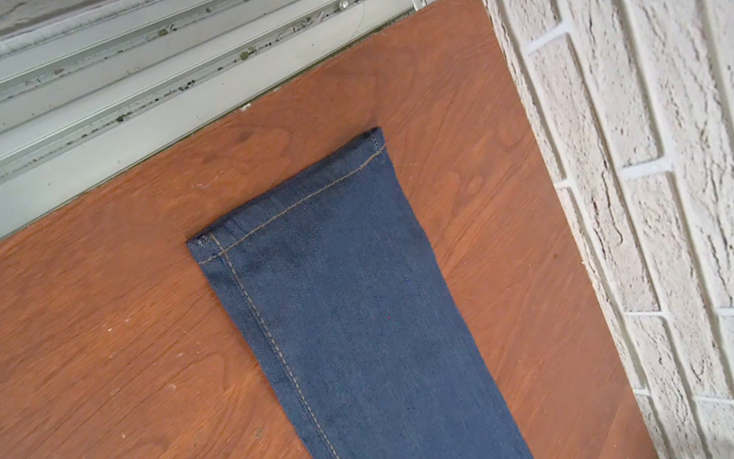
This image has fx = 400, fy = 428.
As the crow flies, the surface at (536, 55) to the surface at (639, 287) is 28.0 centimetres.
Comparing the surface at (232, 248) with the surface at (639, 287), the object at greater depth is the surface at (639, 287).
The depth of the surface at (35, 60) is 24.4 centimetres.
